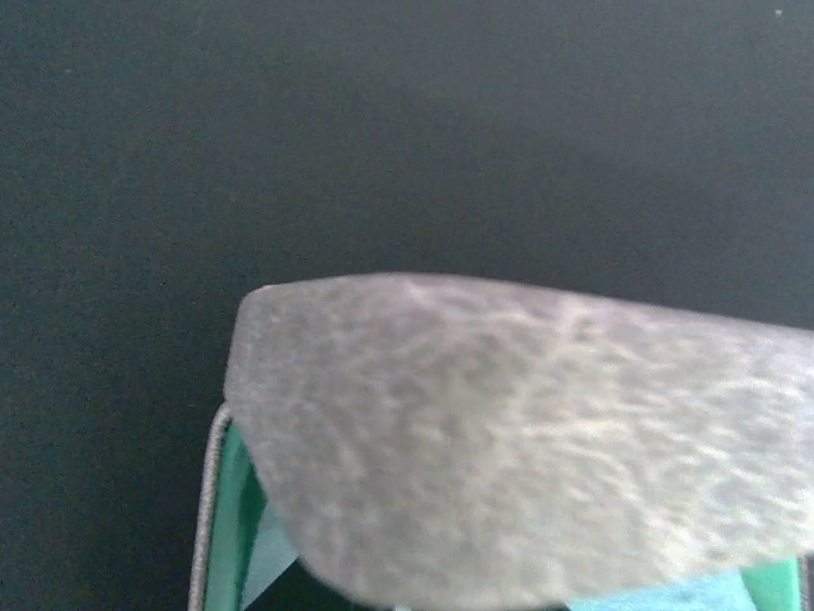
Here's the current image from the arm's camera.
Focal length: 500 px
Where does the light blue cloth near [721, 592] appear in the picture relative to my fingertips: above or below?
Below.

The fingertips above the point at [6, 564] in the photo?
Yes.

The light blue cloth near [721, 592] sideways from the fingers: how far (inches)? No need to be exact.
Right by 3 in.

